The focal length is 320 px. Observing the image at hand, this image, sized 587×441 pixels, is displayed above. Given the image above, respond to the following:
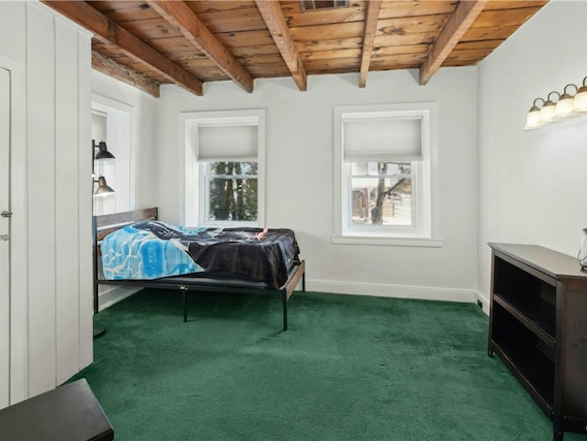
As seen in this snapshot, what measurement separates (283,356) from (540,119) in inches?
93.7

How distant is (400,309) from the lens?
3.24 metres

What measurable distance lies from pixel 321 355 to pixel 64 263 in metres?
1.85

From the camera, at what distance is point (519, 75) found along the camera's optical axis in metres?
2.58

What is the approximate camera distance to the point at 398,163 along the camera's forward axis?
3734mm

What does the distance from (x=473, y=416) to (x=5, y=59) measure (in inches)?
124

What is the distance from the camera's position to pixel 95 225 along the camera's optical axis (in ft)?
9.67

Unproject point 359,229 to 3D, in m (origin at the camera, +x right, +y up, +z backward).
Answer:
(0.80, -0.11, -3.84)

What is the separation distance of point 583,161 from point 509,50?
1449mm

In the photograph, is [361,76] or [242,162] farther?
[242,162]

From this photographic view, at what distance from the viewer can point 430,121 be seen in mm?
3475

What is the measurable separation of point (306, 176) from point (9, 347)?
2.92m

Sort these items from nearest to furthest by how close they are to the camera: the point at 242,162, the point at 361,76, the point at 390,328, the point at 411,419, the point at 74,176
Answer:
the point at 411,419
the point at 74,176
the point at 390,328
the point at 361,76
the point at 242,162

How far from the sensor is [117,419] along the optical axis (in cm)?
167

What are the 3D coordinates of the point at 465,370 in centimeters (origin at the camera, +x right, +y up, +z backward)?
(116, -101, -214)

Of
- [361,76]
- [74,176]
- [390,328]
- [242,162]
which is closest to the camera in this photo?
[74,176]

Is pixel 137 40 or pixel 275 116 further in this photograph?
pixel 275 116

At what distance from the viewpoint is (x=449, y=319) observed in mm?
2976

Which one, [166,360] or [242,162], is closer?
[166,360]

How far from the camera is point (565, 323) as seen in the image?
4.96 ft

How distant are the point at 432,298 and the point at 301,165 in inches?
83.4

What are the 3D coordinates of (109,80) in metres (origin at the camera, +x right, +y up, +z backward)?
(-1.92, 1.47, -3.32)

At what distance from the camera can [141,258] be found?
2.95 metres
